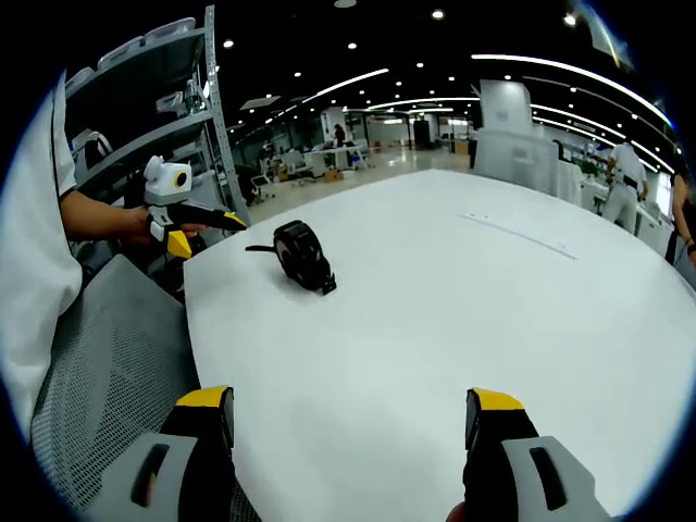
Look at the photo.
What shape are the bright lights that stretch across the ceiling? long thin strips
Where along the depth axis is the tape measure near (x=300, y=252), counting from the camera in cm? 29.7 centimeters
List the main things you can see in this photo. tape measure, white table, shelves, grippers, people, ceiling lights
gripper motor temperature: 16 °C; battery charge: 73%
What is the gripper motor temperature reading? 16 °C
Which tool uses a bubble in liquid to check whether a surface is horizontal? a spirit level
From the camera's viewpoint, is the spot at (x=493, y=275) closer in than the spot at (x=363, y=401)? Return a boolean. false
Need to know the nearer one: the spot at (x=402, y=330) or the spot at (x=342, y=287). the spot at (x=402, y=330)
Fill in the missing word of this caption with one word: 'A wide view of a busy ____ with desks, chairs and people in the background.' office
